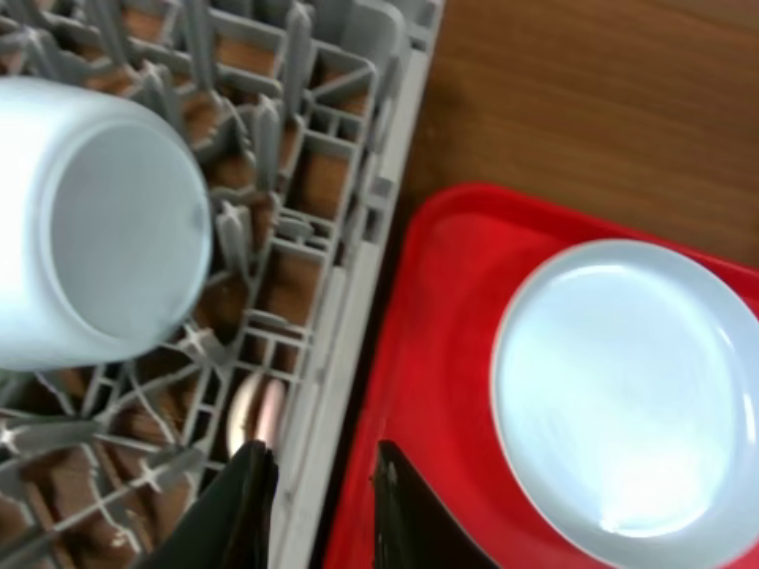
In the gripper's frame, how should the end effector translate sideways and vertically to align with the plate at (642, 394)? 19.2 cm to the right, 12.2 cm down
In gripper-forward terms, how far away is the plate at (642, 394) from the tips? 17.7 cm
